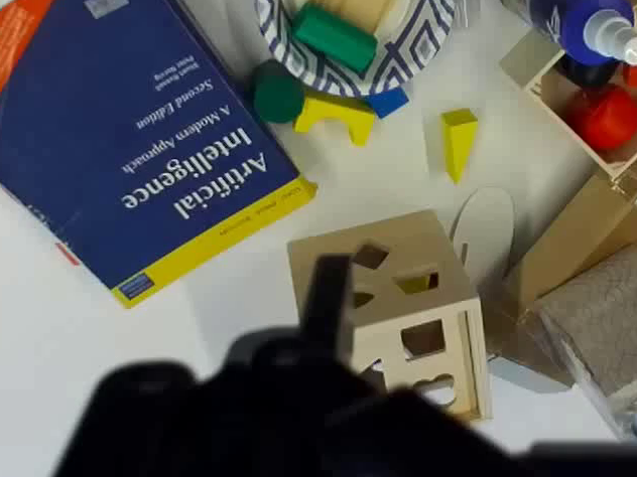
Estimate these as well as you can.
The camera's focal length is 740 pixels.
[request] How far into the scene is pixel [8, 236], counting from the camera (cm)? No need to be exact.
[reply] 64
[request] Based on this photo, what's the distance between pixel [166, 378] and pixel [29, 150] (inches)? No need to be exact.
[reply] 19
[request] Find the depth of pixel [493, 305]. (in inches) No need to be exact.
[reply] 29
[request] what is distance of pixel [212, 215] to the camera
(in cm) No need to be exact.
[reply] 60
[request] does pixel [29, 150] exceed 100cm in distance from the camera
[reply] No.
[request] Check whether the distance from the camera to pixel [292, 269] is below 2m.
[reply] Yes.
